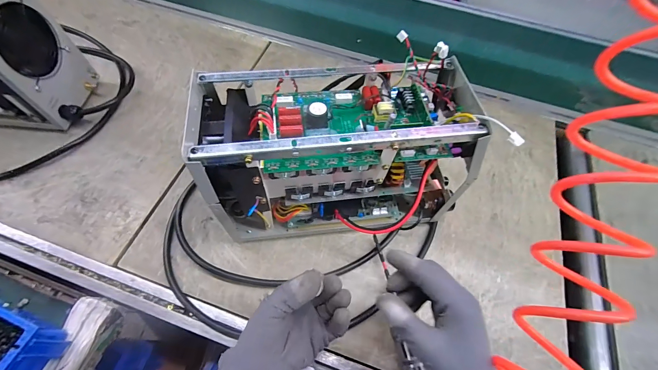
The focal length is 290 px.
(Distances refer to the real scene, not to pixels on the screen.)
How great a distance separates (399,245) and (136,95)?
621 mm

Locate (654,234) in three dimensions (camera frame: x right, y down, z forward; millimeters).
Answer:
(601, 91, 538)

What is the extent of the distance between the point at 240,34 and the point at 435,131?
0.627 m

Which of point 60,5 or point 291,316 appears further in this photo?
point 60,5

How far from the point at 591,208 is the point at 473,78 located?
0.525 metres

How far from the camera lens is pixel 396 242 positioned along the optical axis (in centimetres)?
50.9

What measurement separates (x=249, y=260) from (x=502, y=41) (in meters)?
0.916

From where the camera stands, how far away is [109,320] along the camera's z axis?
1.325 ft

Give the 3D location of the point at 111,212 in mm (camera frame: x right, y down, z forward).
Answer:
(-375, 48, 502)

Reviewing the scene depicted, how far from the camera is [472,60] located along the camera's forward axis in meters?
0.914

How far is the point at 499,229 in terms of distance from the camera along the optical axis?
20.72 inches

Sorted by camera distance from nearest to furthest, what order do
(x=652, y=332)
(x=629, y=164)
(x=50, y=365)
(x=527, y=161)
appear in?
(x=629, y=164) → (x=50, y=365) → (x=652, y=332) → (x=527, y=161)

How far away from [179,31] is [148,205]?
0.481 meters

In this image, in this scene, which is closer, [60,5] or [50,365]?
[50,365]

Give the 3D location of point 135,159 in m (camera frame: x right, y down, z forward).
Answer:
(-0.364, -0.047, 0.548)

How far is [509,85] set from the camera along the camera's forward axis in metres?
0.874

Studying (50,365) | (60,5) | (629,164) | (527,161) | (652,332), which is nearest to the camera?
(629,164)

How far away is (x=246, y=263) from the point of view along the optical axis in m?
0.473

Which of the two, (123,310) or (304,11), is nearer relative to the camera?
(123,310)

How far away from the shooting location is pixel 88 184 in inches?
20.63

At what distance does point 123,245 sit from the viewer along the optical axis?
0.476m

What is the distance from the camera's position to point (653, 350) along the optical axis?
435mm

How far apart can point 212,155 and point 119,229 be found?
31.8cm
